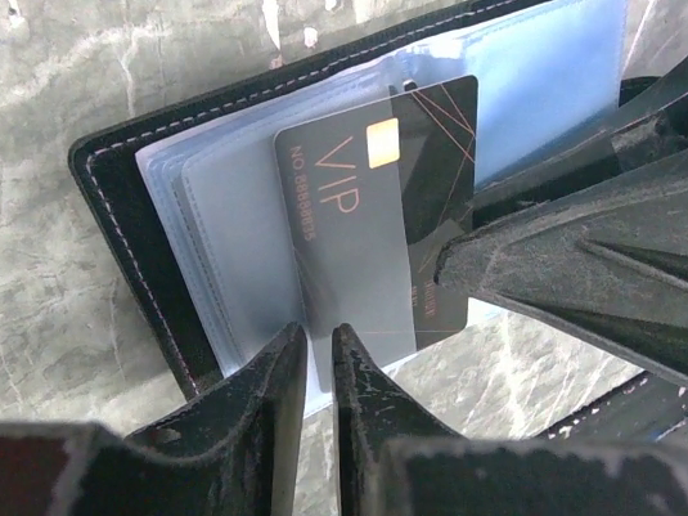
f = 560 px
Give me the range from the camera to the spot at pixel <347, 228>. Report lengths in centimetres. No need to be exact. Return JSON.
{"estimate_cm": 14}
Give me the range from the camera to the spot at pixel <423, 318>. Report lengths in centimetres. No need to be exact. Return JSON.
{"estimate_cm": 17}
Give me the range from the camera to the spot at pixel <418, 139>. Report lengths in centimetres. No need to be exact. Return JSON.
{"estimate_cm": 14}
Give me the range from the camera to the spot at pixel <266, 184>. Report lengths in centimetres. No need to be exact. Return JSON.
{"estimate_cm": 12}
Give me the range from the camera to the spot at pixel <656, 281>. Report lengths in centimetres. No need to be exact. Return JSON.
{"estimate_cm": 14}
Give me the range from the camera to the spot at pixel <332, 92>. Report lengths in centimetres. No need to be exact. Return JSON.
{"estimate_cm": 13}
